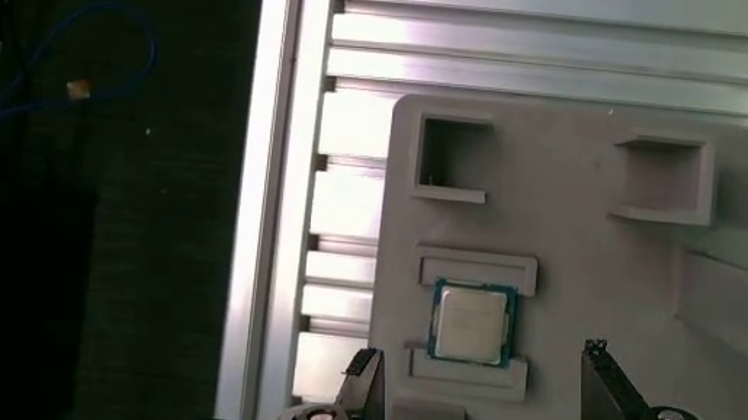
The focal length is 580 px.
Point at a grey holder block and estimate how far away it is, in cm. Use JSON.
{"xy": [471, 266], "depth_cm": 26.6}
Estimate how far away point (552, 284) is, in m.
0.274
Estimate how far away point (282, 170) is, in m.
0.292
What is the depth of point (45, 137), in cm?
115.5
